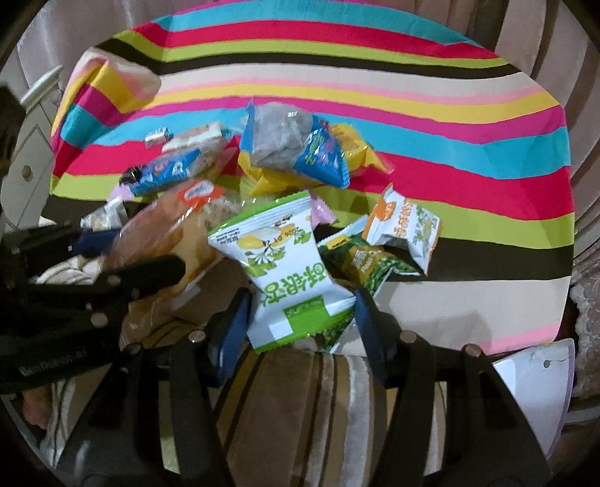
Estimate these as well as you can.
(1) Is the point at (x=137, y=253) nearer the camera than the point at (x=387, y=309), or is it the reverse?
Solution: the point at (x=137, y=253)
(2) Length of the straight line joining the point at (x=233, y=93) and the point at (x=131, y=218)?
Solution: 25.7 centimeters
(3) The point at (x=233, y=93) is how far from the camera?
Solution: 31.5 centimeters
